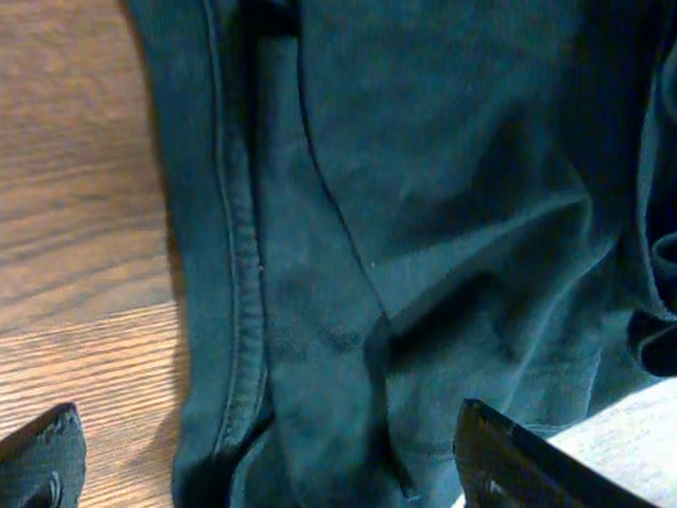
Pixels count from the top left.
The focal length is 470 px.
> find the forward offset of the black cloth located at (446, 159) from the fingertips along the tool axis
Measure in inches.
2.8 inches or so.
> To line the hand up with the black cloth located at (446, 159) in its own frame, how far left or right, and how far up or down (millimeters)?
The gripper should go 54 millimeters right and 37 millimeters up.
